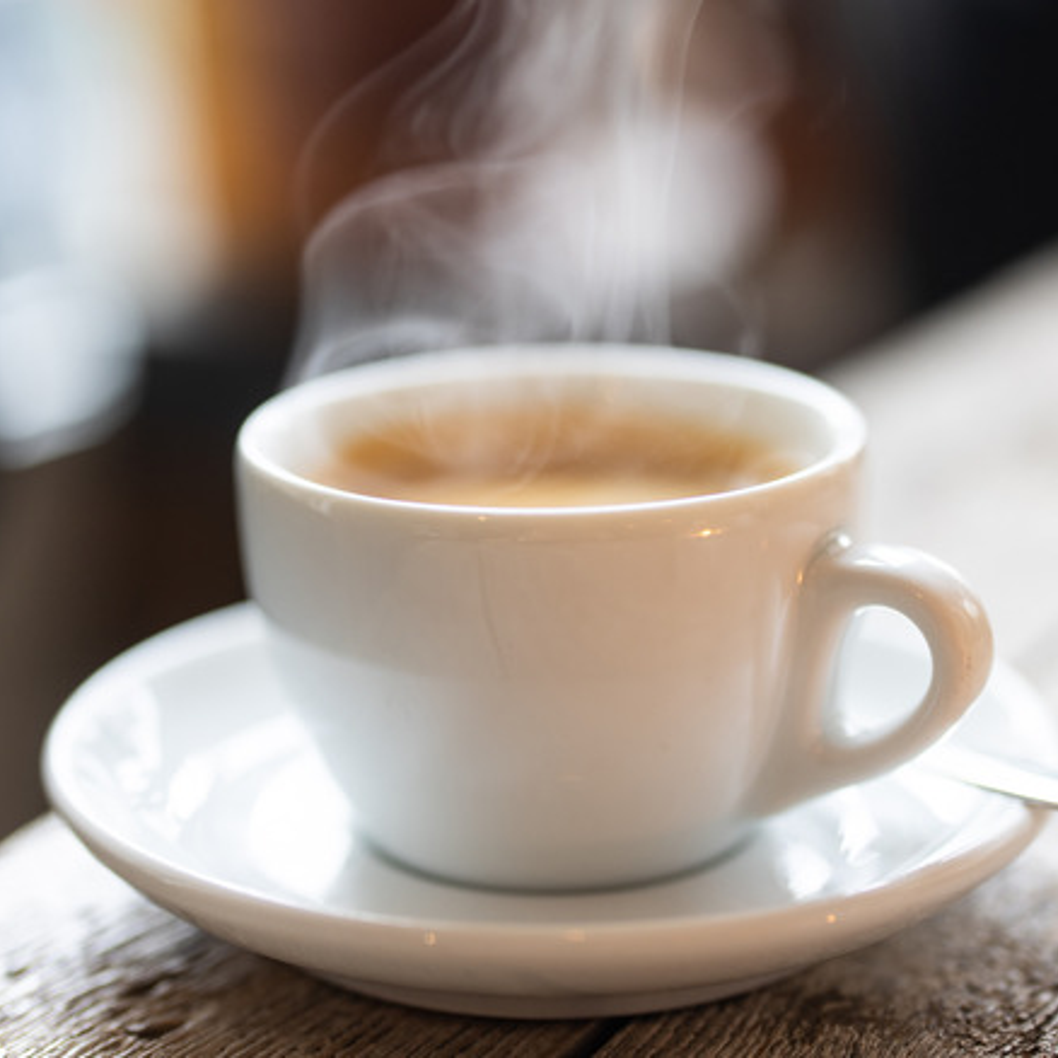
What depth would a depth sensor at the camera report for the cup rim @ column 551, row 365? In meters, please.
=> 0.393 m.
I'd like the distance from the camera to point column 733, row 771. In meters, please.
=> 0.347 m.
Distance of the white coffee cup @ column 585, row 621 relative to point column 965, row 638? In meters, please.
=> 0.049 m.
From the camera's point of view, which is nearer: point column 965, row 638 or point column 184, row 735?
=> Point column 965, row 638.
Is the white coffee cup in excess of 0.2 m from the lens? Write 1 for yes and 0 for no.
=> 1
